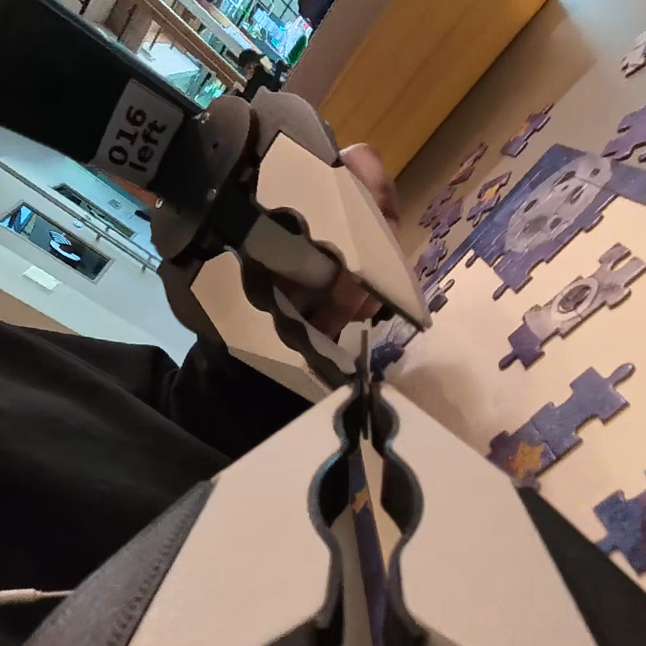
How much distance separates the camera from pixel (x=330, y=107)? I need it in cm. 54.1
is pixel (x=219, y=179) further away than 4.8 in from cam Yes.
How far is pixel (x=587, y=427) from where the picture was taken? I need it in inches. 7.3
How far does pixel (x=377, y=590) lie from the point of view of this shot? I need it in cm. 21.9
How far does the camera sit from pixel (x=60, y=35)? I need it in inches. 8.0
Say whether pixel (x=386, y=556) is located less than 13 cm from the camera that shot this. No.
